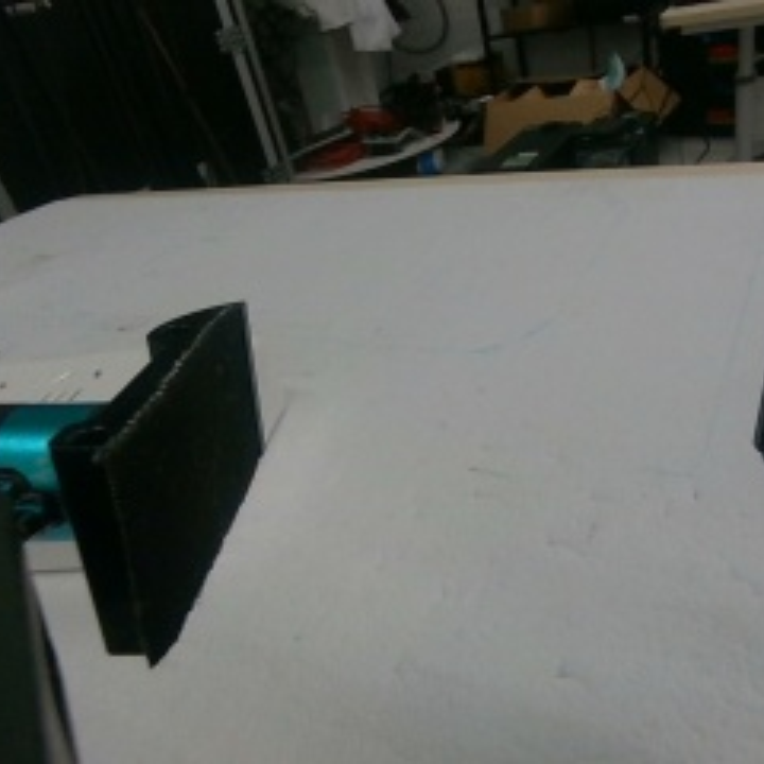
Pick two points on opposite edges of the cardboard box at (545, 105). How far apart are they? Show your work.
True size: about 42.3 cm
Edges: (484, 125), (599, 89)
Apparent size = sqrt((599 - 484)^2 + (125 - 89)^2) = 121 px
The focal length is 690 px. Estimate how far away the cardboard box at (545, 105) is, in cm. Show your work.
Distance = focal length * true size / apparent size = 690 * 42.3 / 121 = 241.2 cm
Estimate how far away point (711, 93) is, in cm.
249.3
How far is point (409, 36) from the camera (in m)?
3.325
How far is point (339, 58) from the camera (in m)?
3.188
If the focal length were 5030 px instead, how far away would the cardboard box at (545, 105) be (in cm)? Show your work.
Distance = focal length * true size / apparent size = 5030 * 42.3 / 121 = 1758.4 cm
